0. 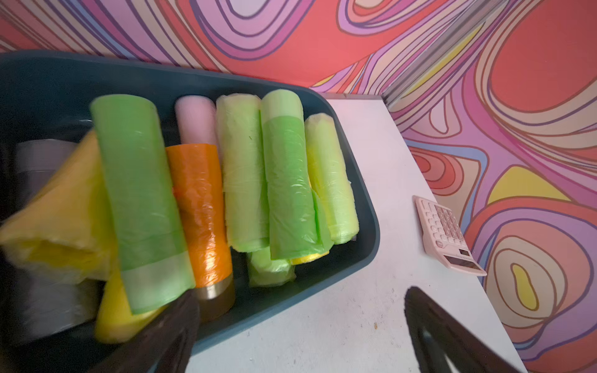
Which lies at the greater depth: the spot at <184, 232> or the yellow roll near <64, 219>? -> The spot at <184, 232>.
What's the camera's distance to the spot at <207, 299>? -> 18.6 cm.
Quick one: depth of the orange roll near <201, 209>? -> 18.7 cm.
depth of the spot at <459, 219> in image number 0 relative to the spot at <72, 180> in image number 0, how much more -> 38.0 cm.
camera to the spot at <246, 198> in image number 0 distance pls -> 19.6 cm.
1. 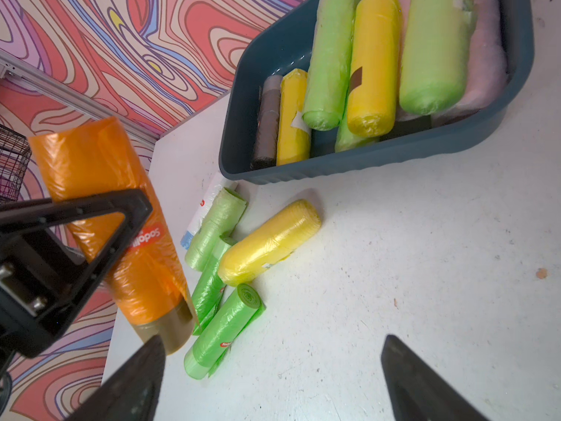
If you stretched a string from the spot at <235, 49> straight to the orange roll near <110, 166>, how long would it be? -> 48.8 cm.
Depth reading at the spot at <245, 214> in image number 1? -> 43.5 cm.
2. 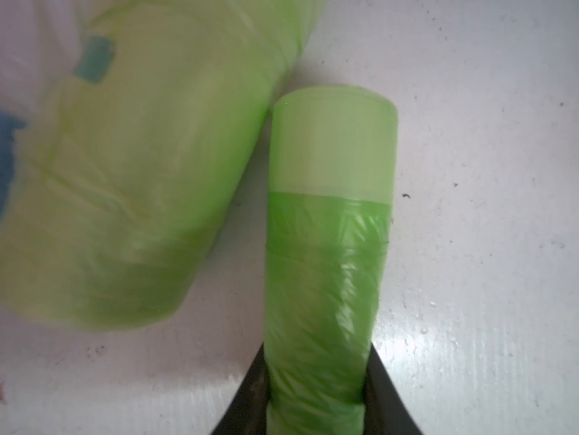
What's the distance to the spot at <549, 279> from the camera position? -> 11.3 cm.
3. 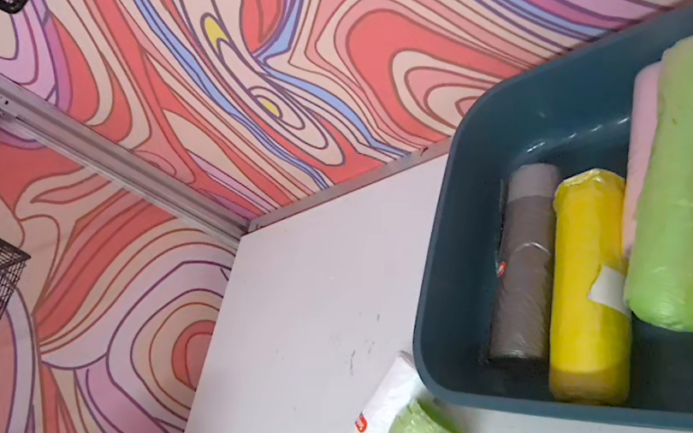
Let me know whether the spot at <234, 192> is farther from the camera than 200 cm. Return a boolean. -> False
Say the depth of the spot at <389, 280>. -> 58.9 cm.
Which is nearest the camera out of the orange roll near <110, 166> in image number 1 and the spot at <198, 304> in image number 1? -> The orange roll near <110, 166> in image number 1.
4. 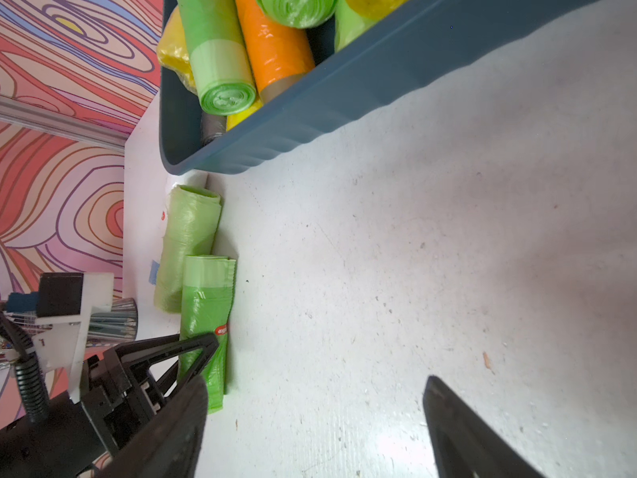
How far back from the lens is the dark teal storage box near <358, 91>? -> 14.2 cm.
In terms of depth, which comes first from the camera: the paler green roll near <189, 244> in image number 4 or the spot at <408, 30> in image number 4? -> The spot at <408, 30> in image number 4.
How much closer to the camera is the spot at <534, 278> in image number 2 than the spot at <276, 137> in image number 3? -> 61.4 cm.
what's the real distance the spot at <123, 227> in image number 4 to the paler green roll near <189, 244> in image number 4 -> 44.2 cm.
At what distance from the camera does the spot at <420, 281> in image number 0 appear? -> 37.5 cm.
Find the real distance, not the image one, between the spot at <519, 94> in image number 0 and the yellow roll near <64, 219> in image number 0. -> 65.9 cm.
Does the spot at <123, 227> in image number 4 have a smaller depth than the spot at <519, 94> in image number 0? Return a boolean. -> False
